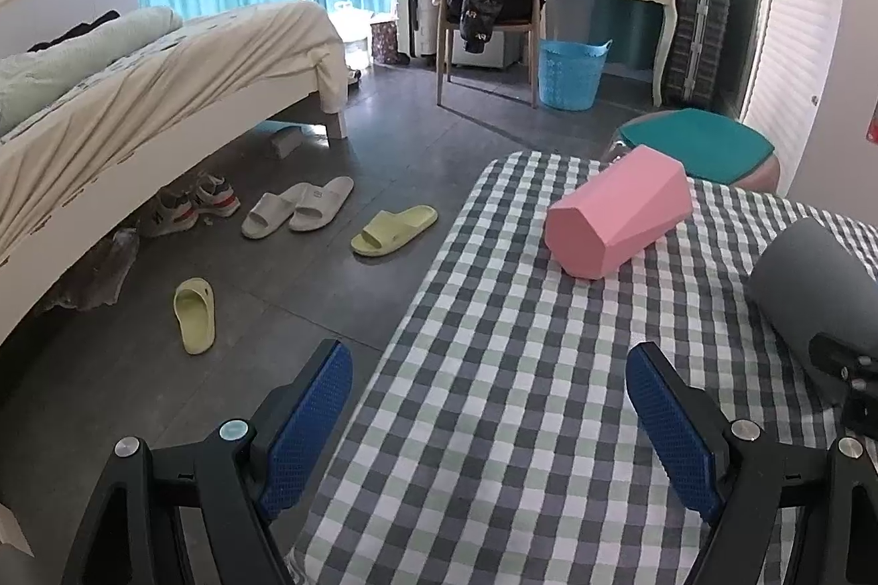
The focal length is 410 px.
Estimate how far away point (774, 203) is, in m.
0.342
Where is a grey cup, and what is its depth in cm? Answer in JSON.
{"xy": [819, 288], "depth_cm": 17.6}
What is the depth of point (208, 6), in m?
2.025
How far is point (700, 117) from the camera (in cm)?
64.1
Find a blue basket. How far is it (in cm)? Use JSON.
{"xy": [571, 74], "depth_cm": 178.2}
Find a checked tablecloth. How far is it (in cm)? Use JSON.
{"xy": [504, 415], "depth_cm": 18.4}
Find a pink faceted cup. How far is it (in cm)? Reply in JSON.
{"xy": [618, 221], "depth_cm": 23.4}
